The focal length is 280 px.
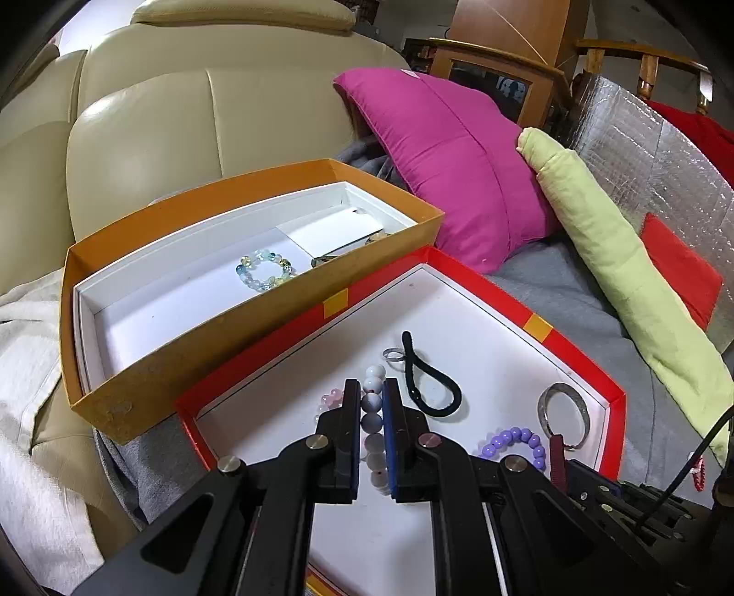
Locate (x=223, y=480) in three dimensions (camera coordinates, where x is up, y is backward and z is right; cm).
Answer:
(-4.4, -5.8, -3.8)

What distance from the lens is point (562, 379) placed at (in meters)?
0.217

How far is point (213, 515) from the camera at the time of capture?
46 mm

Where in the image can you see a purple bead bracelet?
(519, 435)

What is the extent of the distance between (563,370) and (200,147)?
48.9 centimetres

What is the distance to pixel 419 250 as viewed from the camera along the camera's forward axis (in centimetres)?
27.3

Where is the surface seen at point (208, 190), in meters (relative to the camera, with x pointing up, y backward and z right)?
(0.140, -0.258, -0.177)

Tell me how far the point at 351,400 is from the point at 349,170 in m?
0.338

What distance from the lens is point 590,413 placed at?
7.58 inches

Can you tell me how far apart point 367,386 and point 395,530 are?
0.301ft

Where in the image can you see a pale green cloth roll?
[619, 275]

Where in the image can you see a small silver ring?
(392, 354)

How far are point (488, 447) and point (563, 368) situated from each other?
0.133 metres

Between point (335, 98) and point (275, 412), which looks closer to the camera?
point (275, 412)

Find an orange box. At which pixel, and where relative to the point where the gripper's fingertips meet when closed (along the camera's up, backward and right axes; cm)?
[229,349], offset (1.3, -3.3, -8.7)

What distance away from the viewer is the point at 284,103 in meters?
0.328

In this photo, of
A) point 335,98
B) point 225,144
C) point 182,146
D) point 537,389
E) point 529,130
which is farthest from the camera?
point 335,98

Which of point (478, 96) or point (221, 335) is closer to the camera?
point (221, 335)

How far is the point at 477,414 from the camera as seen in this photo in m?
0.184

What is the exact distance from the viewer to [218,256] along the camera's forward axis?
0.253 meters

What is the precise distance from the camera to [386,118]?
322 mm

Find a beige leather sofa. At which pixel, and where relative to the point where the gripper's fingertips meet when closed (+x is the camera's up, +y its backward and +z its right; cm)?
[161, 124], offset (27.6, -9.1, -26.0)

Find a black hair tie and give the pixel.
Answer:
(431,385)
